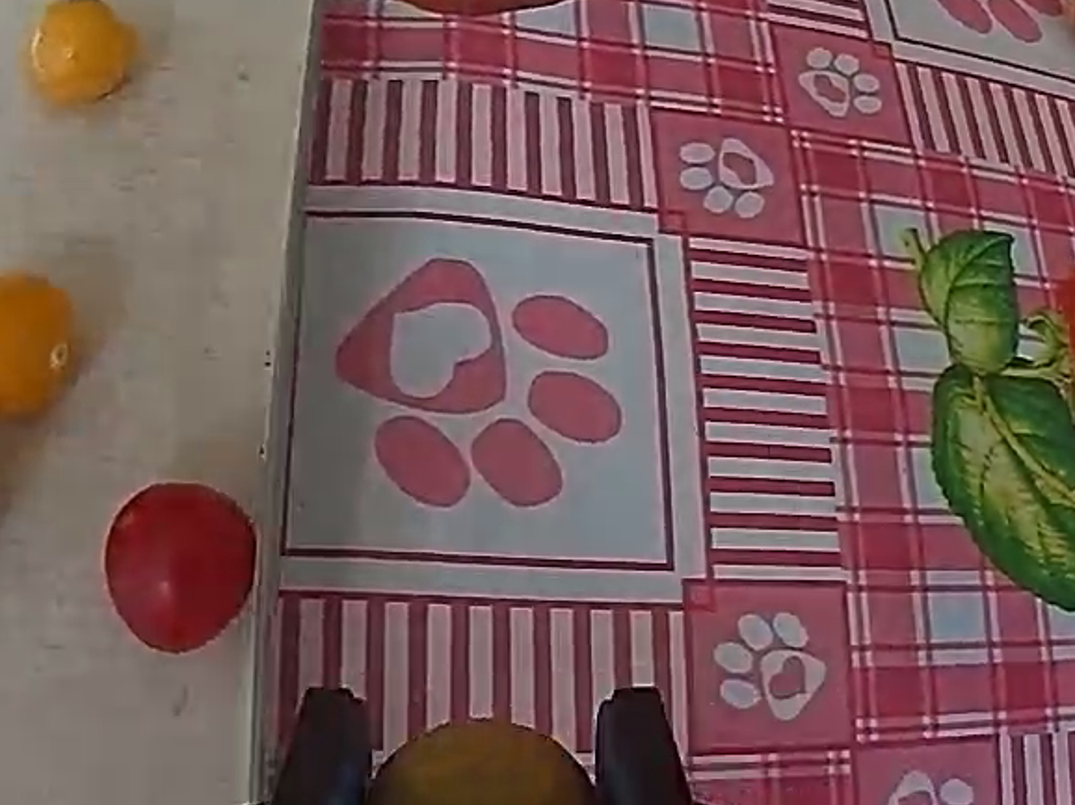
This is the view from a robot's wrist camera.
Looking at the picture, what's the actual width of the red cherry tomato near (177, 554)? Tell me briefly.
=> Probably around 0.021 metres.
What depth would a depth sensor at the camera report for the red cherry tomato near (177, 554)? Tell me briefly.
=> That's 0.153 metres.
